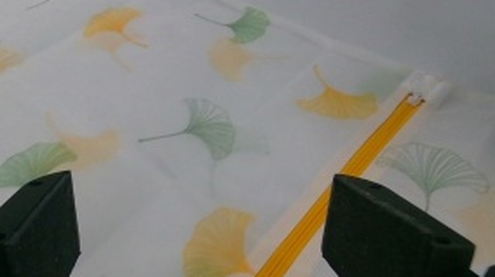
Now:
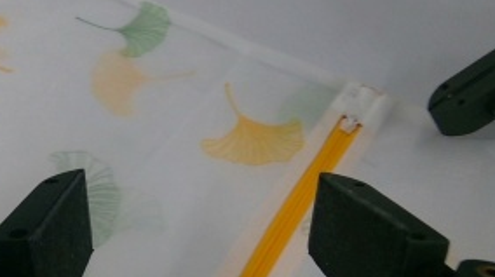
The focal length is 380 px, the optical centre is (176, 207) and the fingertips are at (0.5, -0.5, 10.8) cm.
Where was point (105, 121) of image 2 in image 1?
[221, 83]
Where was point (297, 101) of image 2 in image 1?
[371, 81]
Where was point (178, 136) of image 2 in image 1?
[278, 96]
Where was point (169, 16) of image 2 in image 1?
[268, 18]
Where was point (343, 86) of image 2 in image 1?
[410, 72]
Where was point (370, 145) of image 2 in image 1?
[432, 116]
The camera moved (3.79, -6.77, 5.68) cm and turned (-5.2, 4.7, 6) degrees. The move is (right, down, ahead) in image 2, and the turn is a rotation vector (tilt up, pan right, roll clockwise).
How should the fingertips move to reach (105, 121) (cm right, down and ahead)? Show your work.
Same point in image 1: (221, 83)
Lens distortion: small
Corrected for the turn = (221, 83) rotated by (5.2, -4.7, -6) degrees = (175, 42)
Parallax in y = 42 - 121 = -79 px
Pixels from centre = 42 - 207 = -165 px
Depth = (focal length * move down - pixels from centre * move ahead) / parallax = (380 * (-6.77) - (-165) * 5.68) / (-79) = (-2572.6 - (-937.2)) / (-79) = -1635.4 / (-79) = 20.7 cm
Right of the camera = (x - centre x) * depth / focal length = (105 - 176) * 20.7 / 380 = -3.9 cm
Down from the camera = (y - centre y) * depth / focal length = (121 - 207) * 20.7 / 380 = -4.7 cm
Offset = (right, down, depth) - fingertips = (-3.9, -4.7, 20.7) - (0.5, -0.5, 10.8) = (-4.4, -4.2, 9.9) cm
If I closed now, would that point be between the fingertips? no
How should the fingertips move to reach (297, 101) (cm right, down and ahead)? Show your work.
Same point in image 1: (371, 81)
Lens distortion: small
Corrected for the turn = (371, 81) rotated by (5.2, -4.7, -6) degrees = (324, 29)
Parallax in y = 29 - 101 = -72 px
Pixels from centre = 29 - 207 = -178 px
Depth = (focal length * move down - pixels from centre * move ahead) / parallax = (380 * (-6.77) - (-178) * 5.68) / (-72) = (-2572.6 - (-1011.04)) / (-72) = -1561.56 / (-72) = 21.7 cm
Right of the camera = (x - centre x) * depth / focal length = (297 - 176) * 21.7 / 380 = 6.9 cm
Down from the camera = (y - centre y) * depth / focal length = (101 - 207) * 21.7 / 380 = -6.1 cm
Offset = (right, down, depth) - fingertips = (6.9, -6.1, 21.7) - (0.5, -0.5, 10.8) = (6.4, -5.6, 10.9) cm
If I closed now, would that point be between the fingertips? no
